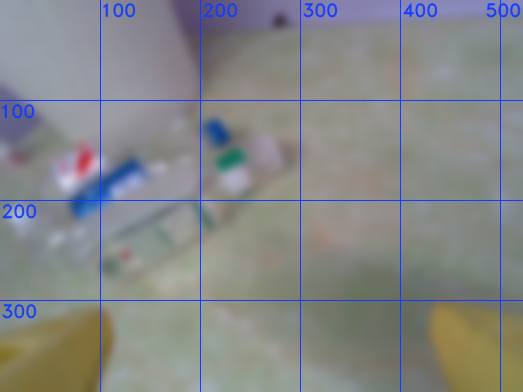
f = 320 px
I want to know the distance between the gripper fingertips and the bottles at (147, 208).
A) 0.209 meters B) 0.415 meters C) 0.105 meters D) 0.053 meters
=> A
